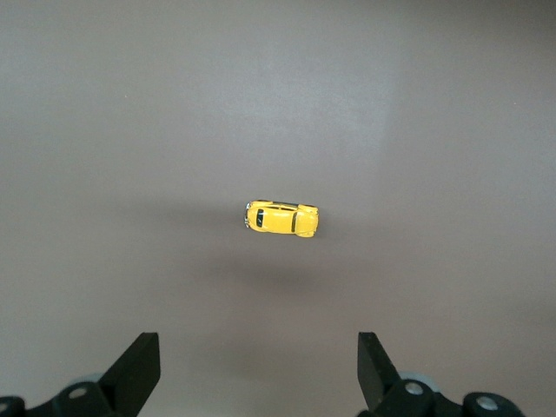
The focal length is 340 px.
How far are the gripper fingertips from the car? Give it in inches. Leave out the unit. 12.8
